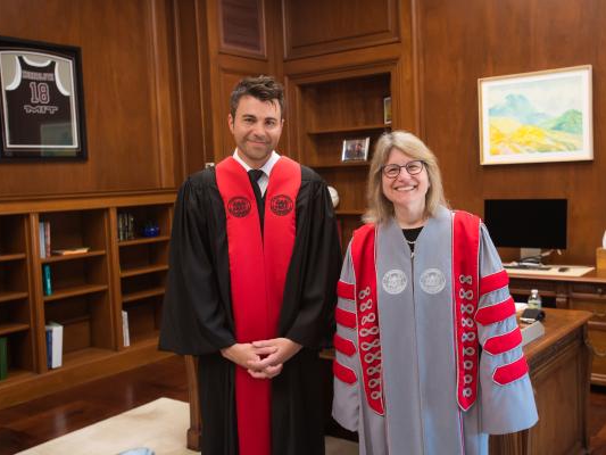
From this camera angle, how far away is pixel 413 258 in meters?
2.10

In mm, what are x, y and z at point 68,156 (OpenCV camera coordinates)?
(-1807, -548, 5224)

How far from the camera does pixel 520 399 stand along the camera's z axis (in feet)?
6.71

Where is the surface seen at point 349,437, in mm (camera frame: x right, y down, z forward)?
(243, 1094, 3504)

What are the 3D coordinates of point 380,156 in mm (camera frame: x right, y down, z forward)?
(244, -224, 2121)

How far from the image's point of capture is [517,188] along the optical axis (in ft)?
17.2

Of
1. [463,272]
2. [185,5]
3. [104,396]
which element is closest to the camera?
[463,272]

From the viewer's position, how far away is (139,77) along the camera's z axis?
18.9 ft

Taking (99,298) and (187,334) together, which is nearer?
(187,334)

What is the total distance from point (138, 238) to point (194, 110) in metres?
1.22

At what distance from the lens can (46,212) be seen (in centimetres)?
486

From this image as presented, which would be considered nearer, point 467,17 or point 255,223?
point 255,223

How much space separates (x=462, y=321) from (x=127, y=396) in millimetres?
3292

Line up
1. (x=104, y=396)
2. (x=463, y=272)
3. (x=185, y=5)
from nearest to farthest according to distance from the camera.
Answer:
(x=463, y=272), (x=104, y=396), (x=185, y=5)

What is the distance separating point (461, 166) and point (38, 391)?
12.0 feet

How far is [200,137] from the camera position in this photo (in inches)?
232

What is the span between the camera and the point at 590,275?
4.41 m

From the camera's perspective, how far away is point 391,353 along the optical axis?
2122mm

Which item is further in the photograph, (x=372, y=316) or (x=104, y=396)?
(x=104, y=396)

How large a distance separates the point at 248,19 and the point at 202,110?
103 centimetres

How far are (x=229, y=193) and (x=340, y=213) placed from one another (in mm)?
4102

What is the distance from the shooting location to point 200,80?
584 cm

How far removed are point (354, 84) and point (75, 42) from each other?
255cm
